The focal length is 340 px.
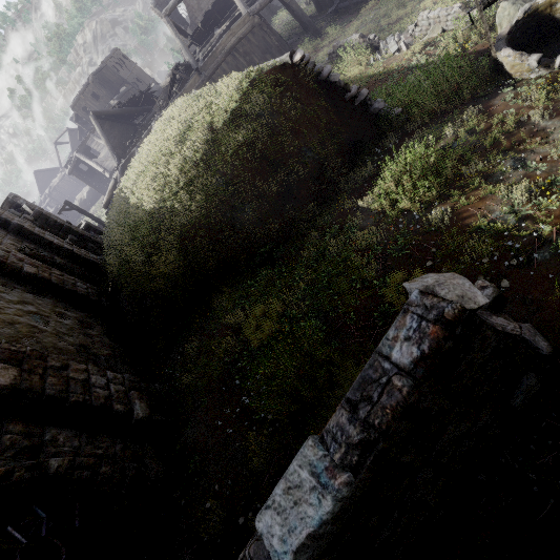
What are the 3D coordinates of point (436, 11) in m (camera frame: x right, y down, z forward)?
(5.08, -8.69, 10.61)

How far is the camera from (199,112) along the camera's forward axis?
29.4 feet

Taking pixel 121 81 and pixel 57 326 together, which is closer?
pixel 57 326

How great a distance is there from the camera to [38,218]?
16933 mm

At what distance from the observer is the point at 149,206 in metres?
8.80

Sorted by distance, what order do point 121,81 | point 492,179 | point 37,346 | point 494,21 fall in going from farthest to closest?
1. point 121,81
2. point 494,21
3. point 37,346
4. point 492,179

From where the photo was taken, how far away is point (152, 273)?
8.19 m

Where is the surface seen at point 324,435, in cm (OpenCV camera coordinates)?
(32, 111, 238)

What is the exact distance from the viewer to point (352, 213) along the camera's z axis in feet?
24.0

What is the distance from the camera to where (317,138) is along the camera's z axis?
7.96 metres

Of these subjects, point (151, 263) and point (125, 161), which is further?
point (125, 161)

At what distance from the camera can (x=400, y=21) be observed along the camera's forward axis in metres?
14.4

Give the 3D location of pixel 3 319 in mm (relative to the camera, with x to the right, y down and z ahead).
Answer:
(-5281, 765, 6791)

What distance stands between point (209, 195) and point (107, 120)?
2685cm

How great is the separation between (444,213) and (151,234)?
641 centimetres

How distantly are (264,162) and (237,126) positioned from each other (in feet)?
3.47

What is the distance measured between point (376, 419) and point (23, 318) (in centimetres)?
780

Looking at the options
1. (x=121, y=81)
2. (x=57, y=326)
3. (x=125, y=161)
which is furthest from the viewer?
(x=121, y=81)

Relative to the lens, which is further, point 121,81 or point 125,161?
point 121,81

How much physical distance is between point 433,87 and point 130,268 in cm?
862

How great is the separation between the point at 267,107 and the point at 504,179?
517 centimetres

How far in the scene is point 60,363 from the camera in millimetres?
5896

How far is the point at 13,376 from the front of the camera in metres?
4.83
